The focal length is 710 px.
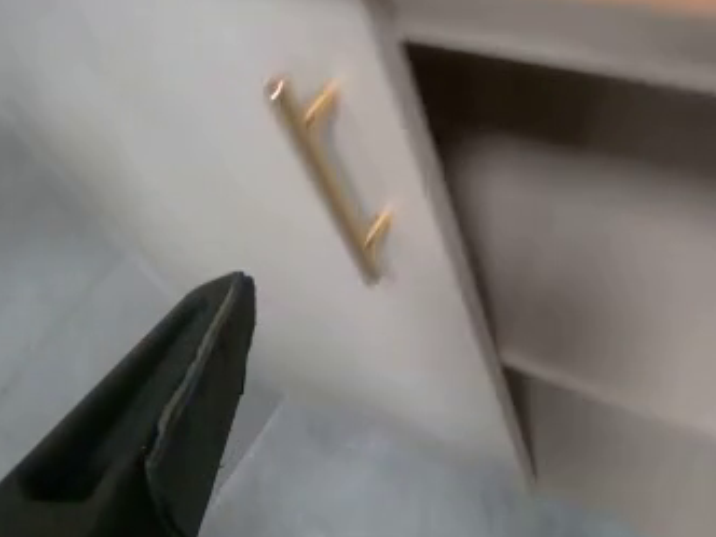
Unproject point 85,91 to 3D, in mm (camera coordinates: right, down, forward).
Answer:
(-180, -119, 521)

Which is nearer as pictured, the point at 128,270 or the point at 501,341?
the point at 501,341

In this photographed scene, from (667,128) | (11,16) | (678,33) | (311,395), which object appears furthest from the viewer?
(311,395)

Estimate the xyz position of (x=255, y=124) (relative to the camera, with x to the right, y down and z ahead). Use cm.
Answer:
(-5.7, -8.4, 43.5)

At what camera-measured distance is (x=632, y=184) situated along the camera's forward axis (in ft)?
2.052

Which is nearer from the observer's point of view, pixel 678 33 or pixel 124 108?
pixel 678 33

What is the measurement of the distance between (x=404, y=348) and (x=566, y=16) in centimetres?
39.2

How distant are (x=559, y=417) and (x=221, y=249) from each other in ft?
1.404

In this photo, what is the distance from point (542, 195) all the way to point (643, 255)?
113 millimetres

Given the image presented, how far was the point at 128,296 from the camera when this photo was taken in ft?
2.665

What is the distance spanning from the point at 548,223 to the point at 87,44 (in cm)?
37.9

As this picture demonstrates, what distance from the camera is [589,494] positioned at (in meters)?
0.735

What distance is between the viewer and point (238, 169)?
0.497 metres

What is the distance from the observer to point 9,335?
71.9cm

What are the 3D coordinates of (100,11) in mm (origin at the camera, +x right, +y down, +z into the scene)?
(-138, -140, 424)

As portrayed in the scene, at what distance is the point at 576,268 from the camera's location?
587mm

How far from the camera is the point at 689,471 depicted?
27.97 inches

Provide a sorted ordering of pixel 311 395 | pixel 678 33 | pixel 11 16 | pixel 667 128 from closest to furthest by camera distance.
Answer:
pixel 678 33 < pixel 11 16 < pixel 667 128 < pixel 311 395

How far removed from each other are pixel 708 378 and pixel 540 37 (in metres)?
0.336

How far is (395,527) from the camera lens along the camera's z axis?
916 mm

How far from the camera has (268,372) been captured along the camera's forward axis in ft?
3.056

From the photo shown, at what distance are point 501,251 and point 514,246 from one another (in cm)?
1.2

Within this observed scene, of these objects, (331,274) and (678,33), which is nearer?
(678,33)
